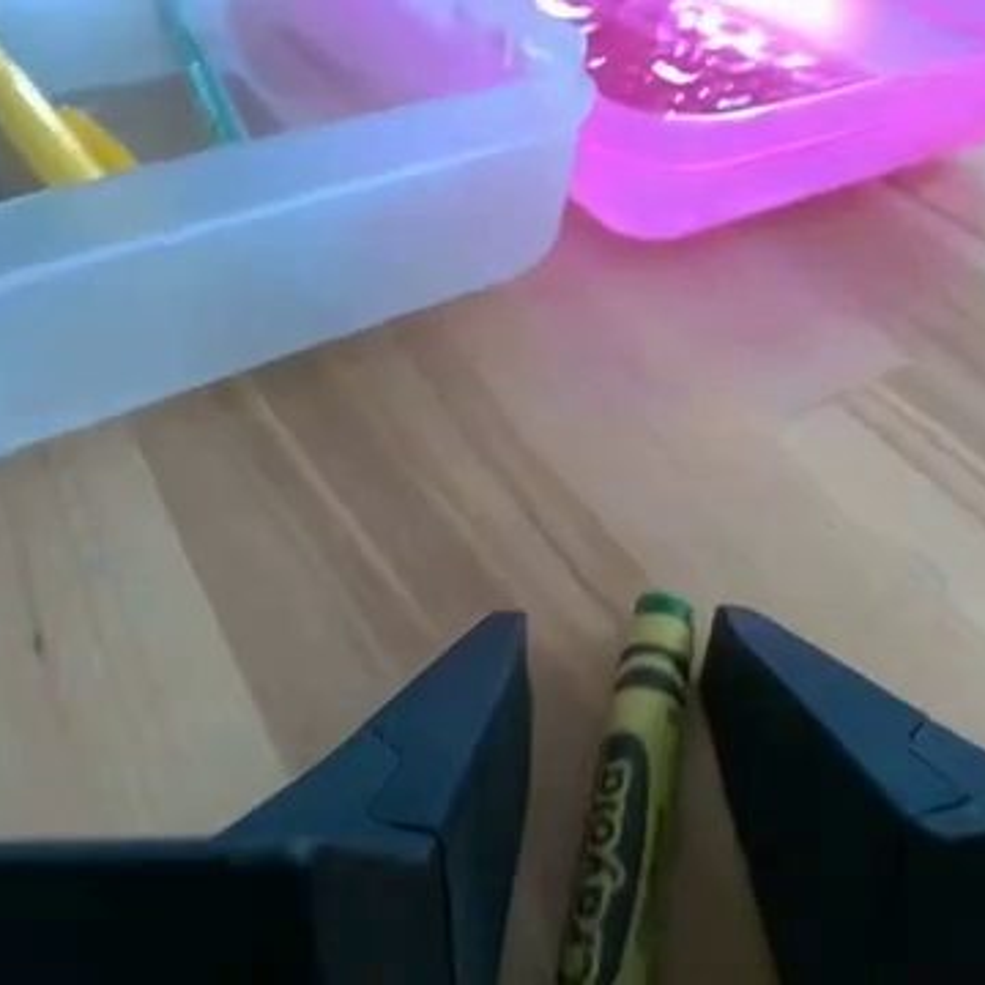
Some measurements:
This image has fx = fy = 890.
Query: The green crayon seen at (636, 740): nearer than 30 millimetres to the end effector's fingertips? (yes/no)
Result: Yes.
